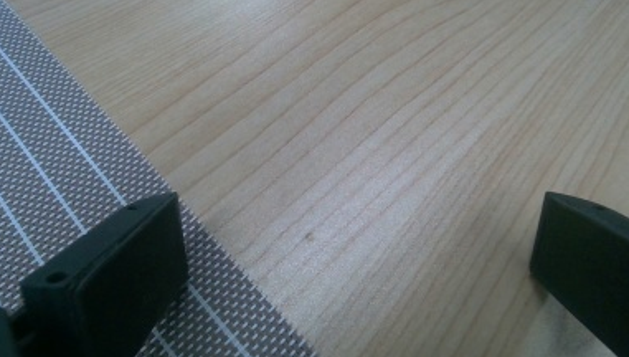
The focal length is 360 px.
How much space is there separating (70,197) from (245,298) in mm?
62

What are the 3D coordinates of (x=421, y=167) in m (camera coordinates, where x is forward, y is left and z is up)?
(0.110, -0.033, 0.003)

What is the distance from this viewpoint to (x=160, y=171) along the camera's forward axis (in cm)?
11.1

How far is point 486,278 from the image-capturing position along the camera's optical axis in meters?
0.094

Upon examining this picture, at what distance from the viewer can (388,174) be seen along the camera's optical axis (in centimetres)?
10.9

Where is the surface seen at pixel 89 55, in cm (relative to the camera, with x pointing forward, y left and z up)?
(13.4, 8.3, 4.6)

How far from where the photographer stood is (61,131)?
4.65 inches

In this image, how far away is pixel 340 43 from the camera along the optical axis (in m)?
0.134

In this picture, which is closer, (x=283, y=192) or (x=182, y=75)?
(x=283, y=192)

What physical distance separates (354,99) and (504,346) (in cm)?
8.4

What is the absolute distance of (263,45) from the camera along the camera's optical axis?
134 millimetres

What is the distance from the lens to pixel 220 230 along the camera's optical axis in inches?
4.01

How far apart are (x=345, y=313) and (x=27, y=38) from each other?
15.3cm

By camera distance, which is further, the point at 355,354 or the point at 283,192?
the point at 283,192

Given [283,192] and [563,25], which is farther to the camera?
[563,25]

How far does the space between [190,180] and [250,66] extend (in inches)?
1.88

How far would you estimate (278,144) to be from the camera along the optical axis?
0.376 feet

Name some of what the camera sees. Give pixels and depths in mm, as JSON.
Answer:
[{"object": "striped placemat", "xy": [45, 152], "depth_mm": 114}]
